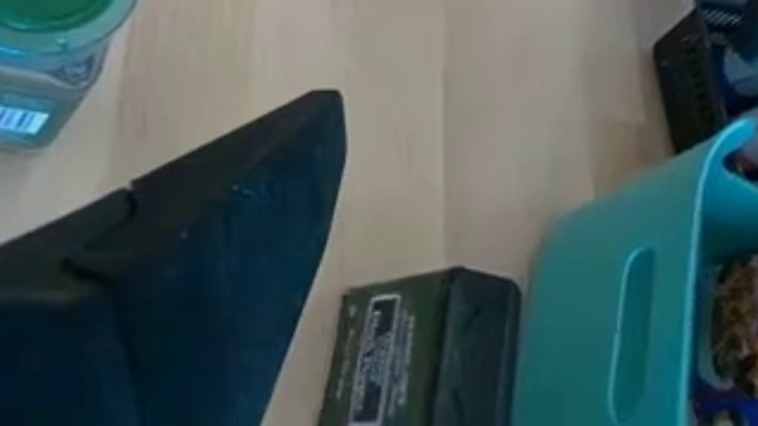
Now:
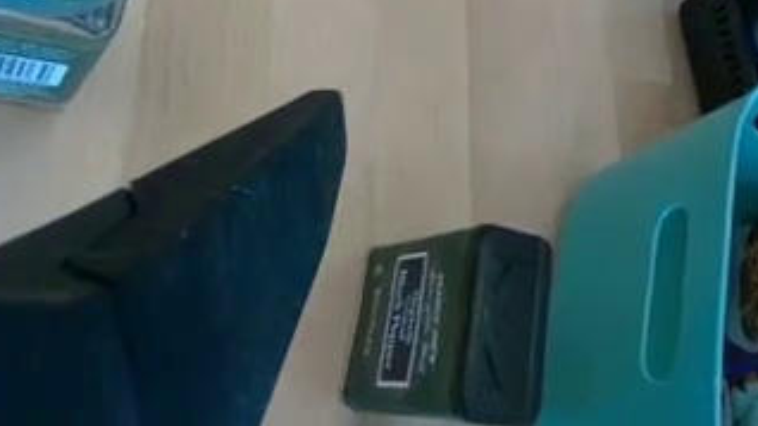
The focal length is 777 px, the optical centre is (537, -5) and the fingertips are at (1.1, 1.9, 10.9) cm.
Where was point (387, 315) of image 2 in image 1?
[358, 356]
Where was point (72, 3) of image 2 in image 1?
[53, 58]
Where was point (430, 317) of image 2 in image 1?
[400, 359]
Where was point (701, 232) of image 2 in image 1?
[668, 272]
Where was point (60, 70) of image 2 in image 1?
[40, 118]
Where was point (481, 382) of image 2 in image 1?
[449, 425]
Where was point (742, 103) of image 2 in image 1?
[711, 144]
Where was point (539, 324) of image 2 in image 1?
[508, 366]
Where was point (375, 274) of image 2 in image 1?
[349, 315]
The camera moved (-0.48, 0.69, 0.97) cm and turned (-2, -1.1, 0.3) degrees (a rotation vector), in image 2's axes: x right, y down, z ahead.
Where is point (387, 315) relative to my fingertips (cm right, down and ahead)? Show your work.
Match in image 1: (358, 356)
Lens distortion: small
Without the rotation = (358, 356) rotated by (2, 1.1, -0.3) degrees = (378, 323)
Disparity in x = 378 - 387 = -9 px, too small to triangulate
Depth by eye ≈ 27.4 cm
Right of the camera = (x - centre x) × depth / focal length = (387 - 537) × 27.4 / 777 = -5.3 cm
Down from the camera = (y - centre y) × depth / focal length = (315 - (-5)) × 27.4 / 777 = 11.3 cm
From the fingertips = (right, down, depth) - fingertips = (-5.3, 11.3, 27.4) - (1.1, 1.9, 10.9) = (-6.4, 9.4, 16.5) cm
Between the fingers? no
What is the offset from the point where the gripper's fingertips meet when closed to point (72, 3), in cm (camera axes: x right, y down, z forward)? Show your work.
Match in image 1: (53, 58)
Lens distortion: small
Without the rotation = (53, 58) rotated by (2, 1.1, -0.3) degrees = (75, 33)
Disparity in y = 33 - 3 = 30 px
Pixels from centre = 33 - (-5) = 38 px
Depth = (focal length × move down - pixels from centre × move ahead) / disparity = (777 × 0.69 - 38 × 0.97) / 30 = (536.13 - 36.86) / 30 = 499.27 / 30 = 16.6 cm
Right of the camera = (x - centre x) × depth / focal length = (72 - 537) × 16.6 / 777 = -9.9 cm
Down from the camera = (y - centre y) × depth / focal length = (3 - (-5)) × 16.6 / 777 = 0.2 cm
From the fingertips = (right, down, depth) - fingertips = (-9.9, 0.2, 16.6) - (1.1, 1.9, 10.9) = (-11.0, -1.7, 5.7) cm
Between the fingers? no
